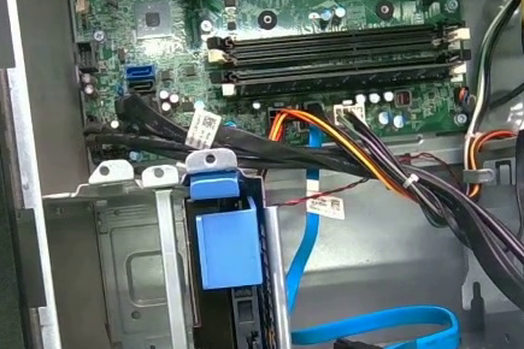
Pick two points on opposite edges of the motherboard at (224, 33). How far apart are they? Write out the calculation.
Real size ~ 23.7 cm
Edges: (75, 33), (461, 33)
Size in pixels = 461 - 75 = 386 px
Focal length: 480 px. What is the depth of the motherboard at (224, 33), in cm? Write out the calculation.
Distance = focal length * real size / size in pixels = 480 * 23.7 / 386 = 29.5 cm
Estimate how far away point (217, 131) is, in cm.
23.4
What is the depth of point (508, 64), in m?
0.32
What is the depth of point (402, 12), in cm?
30.3
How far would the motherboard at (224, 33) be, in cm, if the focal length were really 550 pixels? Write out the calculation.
Distance = focal length * real size / size in pixels = 550 * 23.7 / 386 = 33.8 cm
